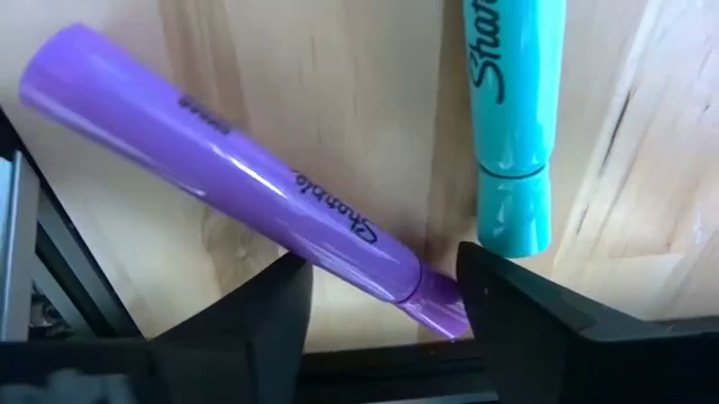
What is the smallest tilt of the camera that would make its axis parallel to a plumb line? 36°
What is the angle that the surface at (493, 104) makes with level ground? 34°
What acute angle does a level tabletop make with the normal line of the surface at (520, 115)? 82°
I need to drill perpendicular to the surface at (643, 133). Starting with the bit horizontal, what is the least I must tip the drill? 90°
